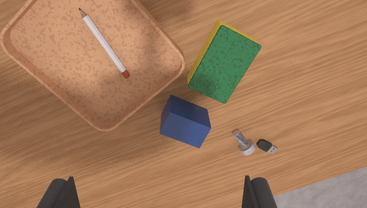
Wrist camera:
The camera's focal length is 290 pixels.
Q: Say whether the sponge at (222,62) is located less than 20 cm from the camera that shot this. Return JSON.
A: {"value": false}
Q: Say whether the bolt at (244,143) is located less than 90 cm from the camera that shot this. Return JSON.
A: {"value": true}
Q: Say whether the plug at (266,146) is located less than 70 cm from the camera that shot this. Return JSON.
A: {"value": true}
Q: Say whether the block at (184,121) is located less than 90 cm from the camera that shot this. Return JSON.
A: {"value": true}
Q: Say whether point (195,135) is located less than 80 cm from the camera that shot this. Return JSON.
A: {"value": true}
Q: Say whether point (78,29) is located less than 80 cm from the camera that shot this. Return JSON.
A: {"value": true}
